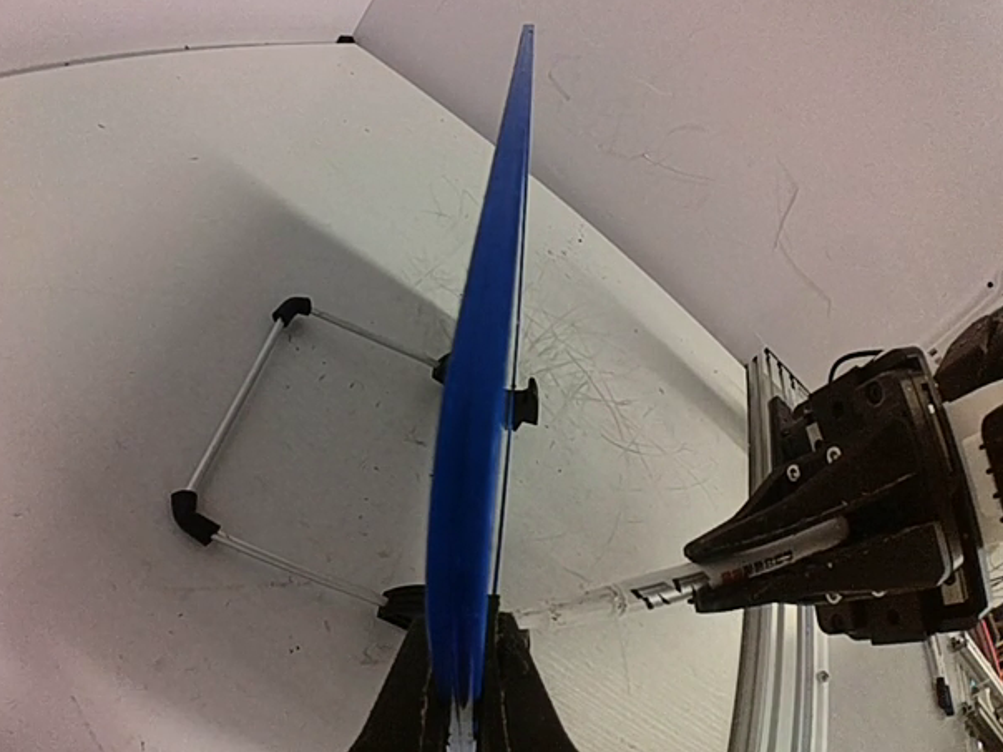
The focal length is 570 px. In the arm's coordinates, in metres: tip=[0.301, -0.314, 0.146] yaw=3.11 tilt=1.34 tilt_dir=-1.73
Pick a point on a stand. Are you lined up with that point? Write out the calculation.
Stand: pixel (236, 440)
Spot straight below the gripper: (274, 729)
Gap right in the picture ≈ -0.047 m
Gap up in the picture ≈ 0.130 m
Picture right, in the arm's axes = (cos(yaw), sin(yaw)) = (cos(3.11), sin(3.11)) = (-1.000, 0.032)
Picture up, in the arm's axes = (-sin(yaw), cos(yaw)) = (-0.032, -1.000)
Move = gap right × picture right + gap up × picture up = -0.047 × (-1.000, 0.032) + 0.130 × (-0.032, -1.000) = (0.043, -0.132) m
New position = tip + move = (0.301, -0.314) + (0.043, -0.132) = (0.344, -0.446) m
Length of the move = √(0.043² + (-0.132)²) = 0.139 m
Lined up (within 0.02 m)? 0.139 ≥ 0.02, so no
